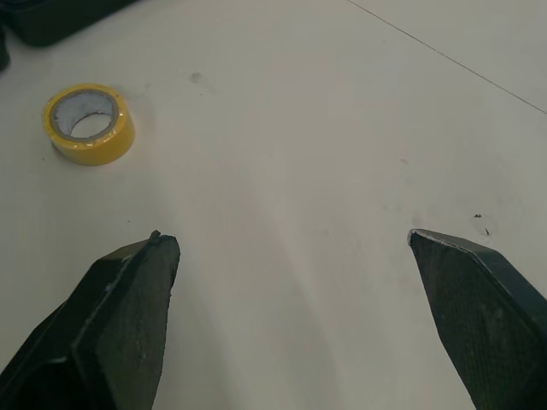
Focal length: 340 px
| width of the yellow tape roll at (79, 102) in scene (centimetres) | 4.3 |
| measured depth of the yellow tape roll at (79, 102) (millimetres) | 204 |
